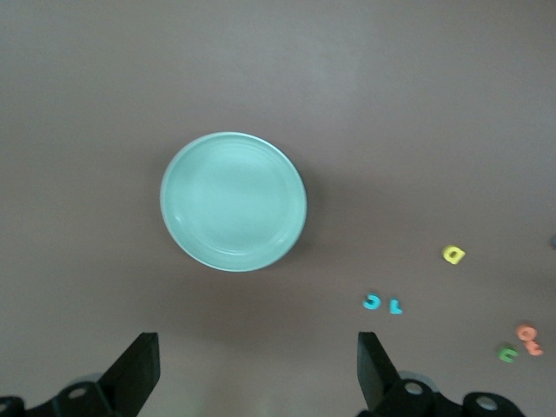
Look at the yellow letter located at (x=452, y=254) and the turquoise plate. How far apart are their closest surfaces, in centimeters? about 21.4 centimetres
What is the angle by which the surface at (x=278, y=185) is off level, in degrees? about 6°
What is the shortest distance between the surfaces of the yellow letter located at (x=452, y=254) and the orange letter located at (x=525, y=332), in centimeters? about 16.5 centimetres
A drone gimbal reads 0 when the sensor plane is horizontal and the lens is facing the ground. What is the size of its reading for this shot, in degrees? about 16°
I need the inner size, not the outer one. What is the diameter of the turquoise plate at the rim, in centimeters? about 18.9 centimetres
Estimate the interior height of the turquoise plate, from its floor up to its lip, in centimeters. about 2.3 centimetres
